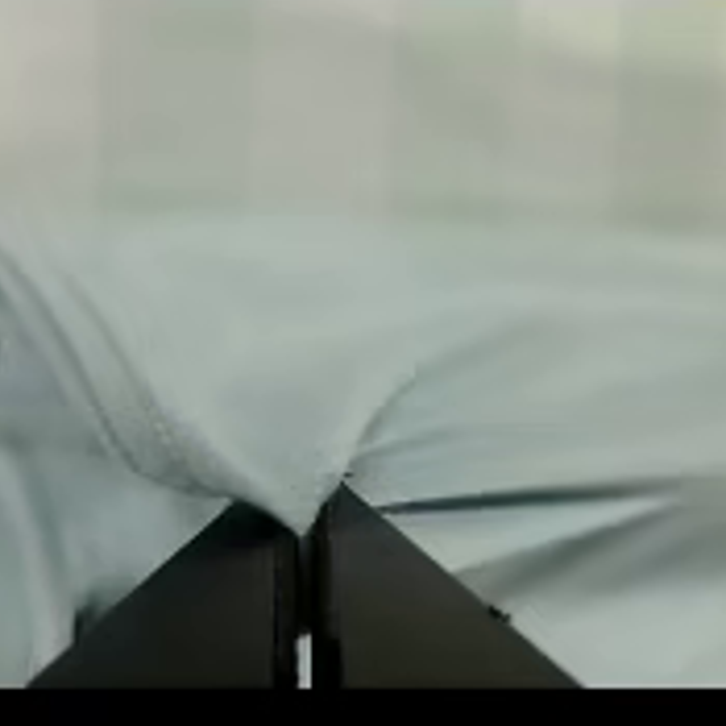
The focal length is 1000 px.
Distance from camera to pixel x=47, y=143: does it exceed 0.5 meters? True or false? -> False.
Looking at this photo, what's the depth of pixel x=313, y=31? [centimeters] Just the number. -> 26.1
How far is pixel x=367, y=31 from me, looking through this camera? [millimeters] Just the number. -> 268
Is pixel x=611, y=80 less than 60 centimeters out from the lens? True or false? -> True.
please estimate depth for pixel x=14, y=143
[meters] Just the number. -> 0.233
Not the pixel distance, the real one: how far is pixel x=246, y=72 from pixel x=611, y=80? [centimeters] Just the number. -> 11.7
